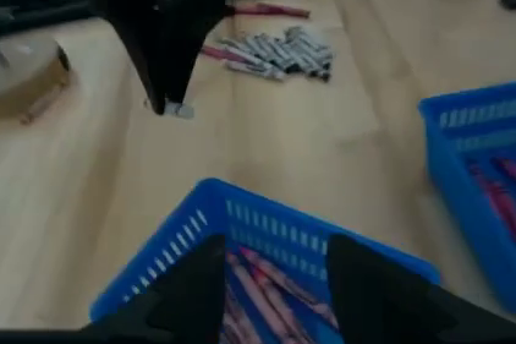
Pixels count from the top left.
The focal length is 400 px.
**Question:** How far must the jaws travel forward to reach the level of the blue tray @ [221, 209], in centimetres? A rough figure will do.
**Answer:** 15 centimetres.

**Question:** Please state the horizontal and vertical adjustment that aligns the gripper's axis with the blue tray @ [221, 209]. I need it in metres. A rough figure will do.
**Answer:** 0.03 metres to the left, 0.05 metres down.

